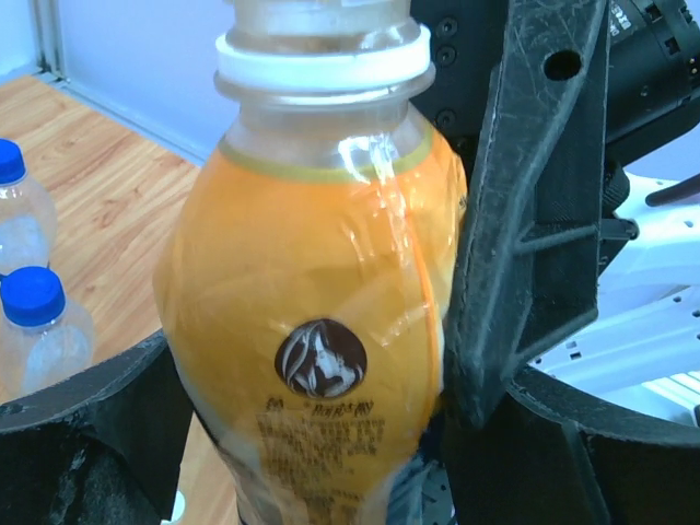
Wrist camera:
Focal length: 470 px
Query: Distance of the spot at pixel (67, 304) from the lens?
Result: ~27.0 centimeters
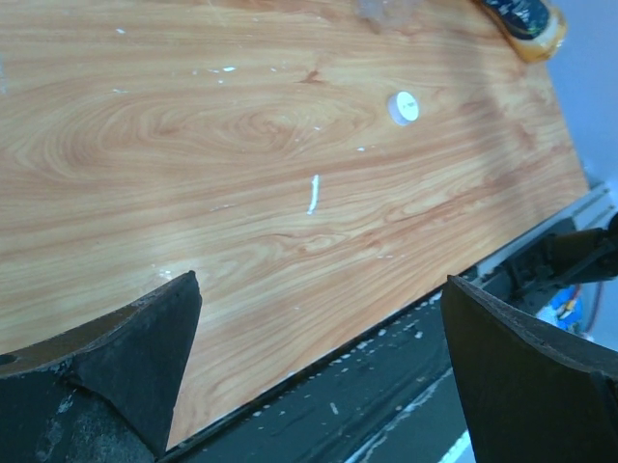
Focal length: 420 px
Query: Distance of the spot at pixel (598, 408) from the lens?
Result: ~6.5 centimeters
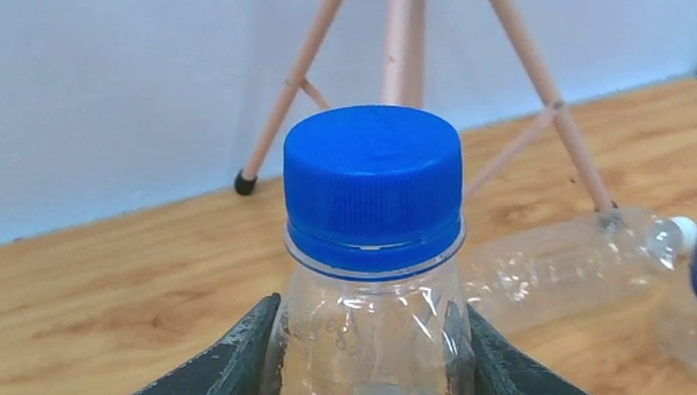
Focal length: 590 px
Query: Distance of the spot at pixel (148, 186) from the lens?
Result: ~57.9 centimeters
